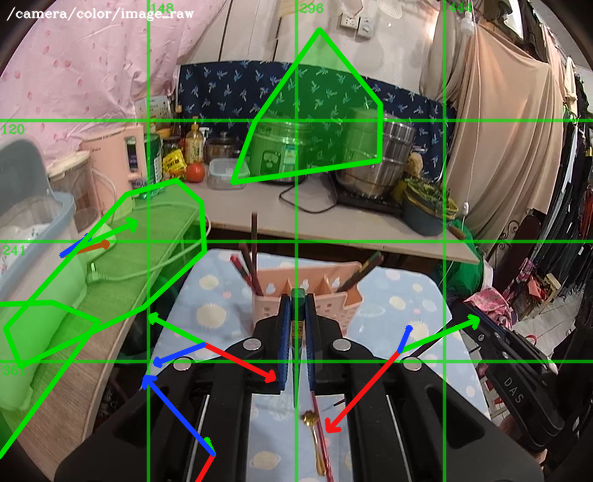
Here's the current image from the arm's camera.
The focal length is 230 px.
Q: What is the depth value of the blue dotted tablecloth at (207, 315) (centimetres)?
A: 41.5 cm
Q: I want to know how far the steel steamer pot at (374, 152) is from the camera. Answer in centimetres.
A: 71.5 cm
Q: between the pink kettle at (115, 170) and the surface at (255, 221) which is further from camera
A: The pink kettle at (115, 170)
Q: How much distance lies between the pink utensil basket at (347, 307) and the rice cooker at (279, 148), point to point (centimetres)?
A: 63.8 cm
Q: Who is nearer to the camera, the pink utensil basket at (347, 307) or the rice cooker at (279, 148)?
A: The pink utensil basket
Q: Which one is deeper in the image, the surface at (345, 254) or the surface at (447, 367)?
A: The surface at (345, 254)
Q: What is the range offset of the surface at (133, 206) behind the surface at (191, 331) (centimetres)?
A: 17.4 cm
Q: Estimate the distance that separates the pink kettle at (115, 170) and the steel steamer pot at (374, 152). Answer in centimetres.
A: 80.3 cm
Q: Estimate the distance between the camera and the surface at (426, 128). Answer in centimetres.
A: 93.3 cm
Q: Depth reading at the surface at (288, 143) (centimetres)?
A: 78.4 cm
